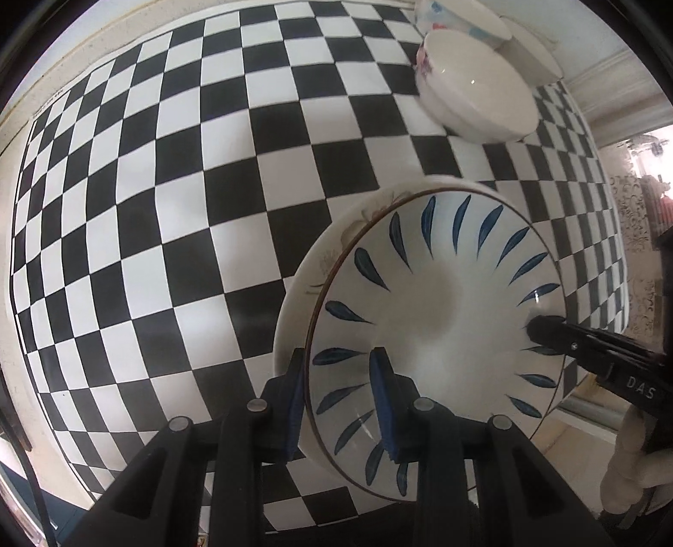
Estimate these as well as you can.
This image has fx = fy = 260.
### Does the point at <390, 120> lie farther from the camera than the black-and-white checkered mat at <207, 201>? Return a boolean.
true

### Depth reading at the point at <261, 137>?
about 19.2 cm

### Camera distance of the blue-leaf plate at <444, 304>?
about 19.0 cm

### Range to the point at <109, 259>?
about 16.4 cm

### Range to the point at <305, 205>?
about 19.6 cm

